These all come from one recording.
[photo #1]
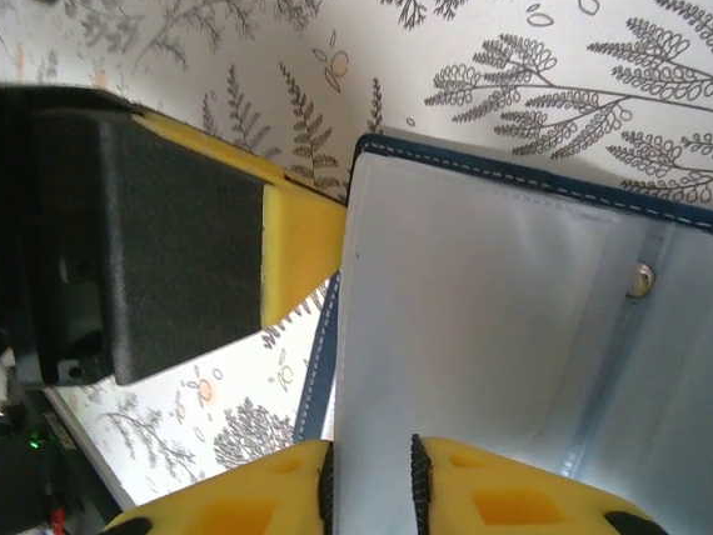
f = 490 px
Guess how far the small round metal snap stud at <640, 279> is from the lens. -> 0.098 metres
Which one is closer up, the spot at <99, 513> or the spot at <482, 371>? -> The spot at <482, 371>
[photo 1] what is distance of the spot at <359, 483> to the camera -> 0.150 metres
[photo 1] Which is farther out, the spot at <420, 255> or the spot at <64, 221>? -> The spot at <420, 255>
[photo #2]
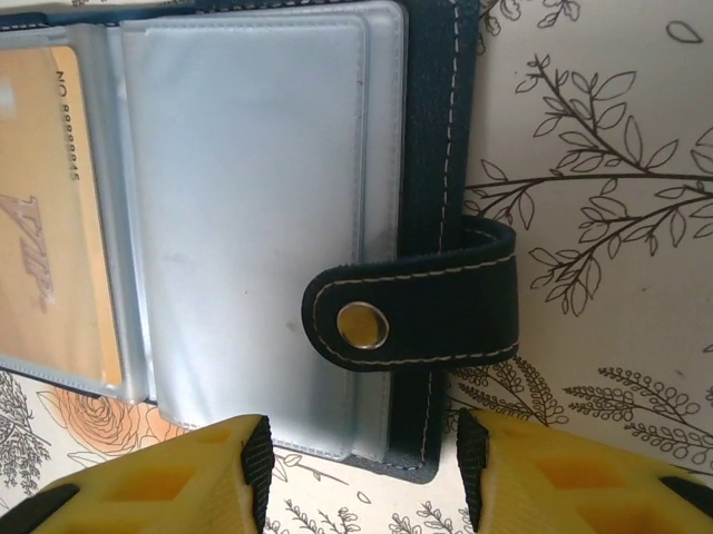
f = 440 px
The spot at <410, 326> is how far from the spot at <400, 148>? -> 0.034 metres
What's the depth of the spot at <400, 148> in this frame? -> 0.083 metres
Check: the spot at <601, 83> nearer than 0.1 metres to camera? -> Yes
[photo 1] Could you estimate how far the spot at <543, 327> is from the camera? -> 0.110 metres
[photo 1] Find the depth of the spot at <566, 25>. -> 0.105 metres
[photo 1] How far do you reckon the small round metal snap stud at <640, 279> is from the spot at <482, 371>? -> 0.042 metres
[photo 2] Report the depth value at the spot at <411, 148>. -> 0.083 metres
